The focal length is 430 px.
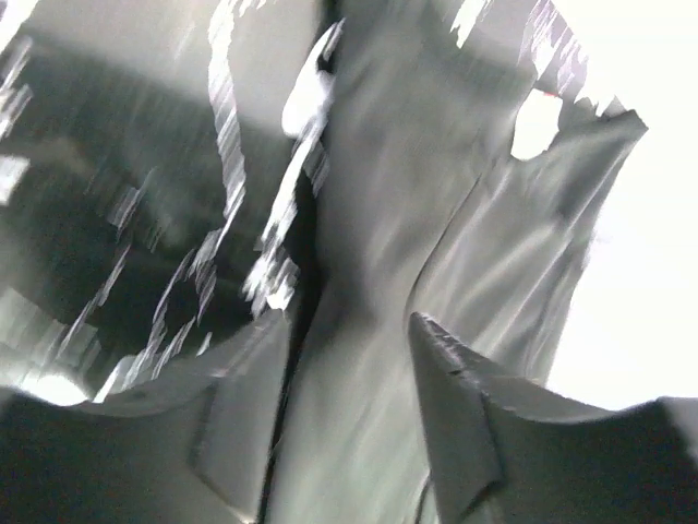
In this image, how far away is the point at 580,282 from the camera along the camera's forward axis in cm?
29.8

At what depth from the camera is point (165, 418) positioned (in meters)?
0.053

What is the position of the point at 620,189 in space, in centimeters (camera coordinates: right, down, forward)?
(18.5, -5.3, 29.0)

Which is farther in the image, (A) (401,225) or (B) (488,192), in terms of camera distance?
(B) (488,192)

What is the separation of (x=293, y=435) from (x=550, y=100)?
0.660 ft

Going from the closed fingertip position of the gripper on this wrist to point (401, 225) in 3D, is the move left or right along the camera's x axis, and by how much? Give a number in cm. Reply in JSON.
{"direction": "right", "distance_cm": 2.3}

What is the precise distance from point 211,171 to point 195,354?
0.188ft

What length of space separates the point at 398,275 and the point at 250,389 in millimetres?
97

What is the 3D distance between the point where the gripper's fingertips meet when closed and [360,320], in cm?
2.3

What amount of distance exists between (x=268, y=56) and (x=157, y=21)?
30 mm

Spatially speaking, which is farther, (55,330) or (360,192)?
(360,192)

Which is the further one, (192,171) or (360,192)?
(360,192)

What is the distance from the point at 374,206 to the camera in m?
0.162

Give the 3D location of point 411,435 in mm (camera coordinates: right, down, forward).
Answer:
(31, 85, 213)

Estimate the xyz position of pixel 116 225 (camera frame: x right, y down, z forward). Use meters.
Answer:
(-0.061, -0.011, 0.110)

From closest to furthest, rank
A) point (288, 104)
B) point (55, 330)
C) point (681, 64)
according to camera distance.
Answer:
1. point (55, 330)
2. point (288, 104)
3. point (681, 64)

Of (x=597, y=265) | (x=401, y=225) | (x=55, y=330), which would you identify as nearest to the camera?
(x=55, y=330)

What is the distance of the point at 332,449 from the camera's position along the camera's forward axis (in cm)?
18.3

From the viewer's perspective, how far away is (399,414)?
0.662 ft

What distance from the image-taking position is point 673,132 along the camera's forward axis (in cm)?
30.6

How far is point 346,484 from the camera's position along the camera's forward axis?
194mm

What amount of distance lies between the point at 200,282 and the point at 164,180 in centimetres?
3.2

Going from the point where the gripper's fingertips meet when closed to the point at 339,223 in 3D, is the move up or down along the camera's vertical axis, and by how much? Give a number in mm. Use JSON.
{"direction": "up", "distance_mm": 35}

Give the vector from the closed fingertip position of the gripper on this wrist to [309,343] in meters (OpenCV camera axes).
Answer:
(-0.014, 0.010, 0.012)

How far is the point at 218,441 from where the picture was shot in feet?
0.243

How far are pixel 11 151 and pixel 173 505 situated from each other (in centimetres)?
8.3

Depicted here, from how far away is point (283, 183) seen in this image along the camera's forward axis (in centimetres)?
13.6
